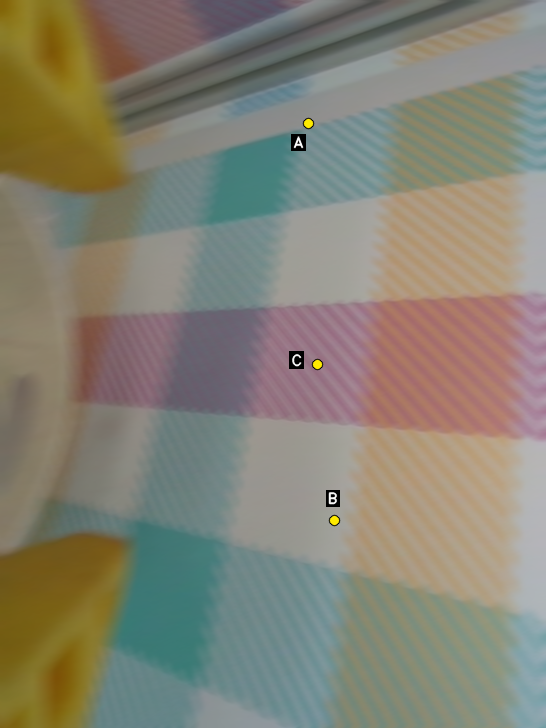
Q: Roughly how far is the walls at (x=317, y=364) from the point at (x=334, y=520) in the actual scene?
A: about 10.4 centimeters
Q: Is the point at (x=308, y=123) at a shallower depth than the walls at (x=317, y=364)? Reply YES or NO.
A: NO
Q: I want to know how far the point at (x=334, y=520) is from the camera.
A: about 27.6 centimeters
